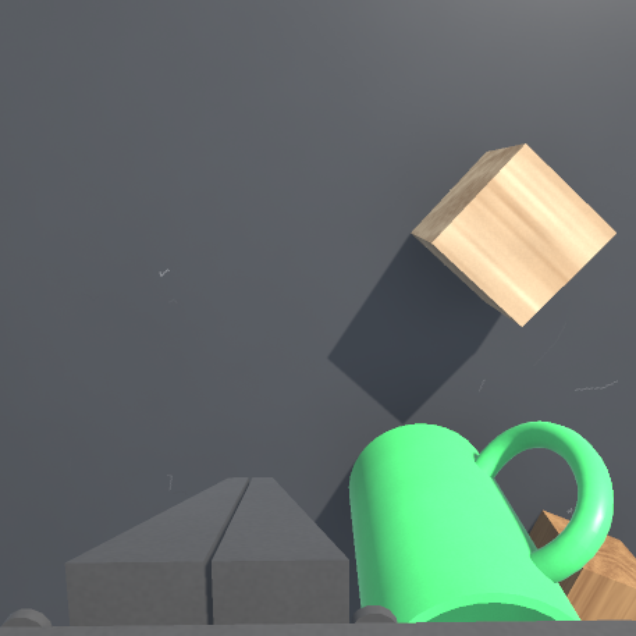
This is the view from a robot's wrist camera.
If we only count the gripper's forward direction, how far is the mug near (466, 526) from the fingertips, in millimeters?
The mug near (466, 526): 60 millimeters.
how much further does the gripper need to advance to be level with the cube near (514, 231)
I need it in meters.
0.090 meters forward.
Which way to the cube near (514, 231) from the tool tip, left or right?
The cube near (514, 231)? right.
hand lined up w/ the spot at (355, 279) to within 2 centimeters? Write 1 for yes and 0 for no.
0
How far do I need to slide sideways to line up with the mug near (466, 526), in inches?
Should be 2.5 inches to the right.
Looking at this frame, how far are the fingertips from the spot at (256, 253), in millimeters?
Something like 144 millimeters.
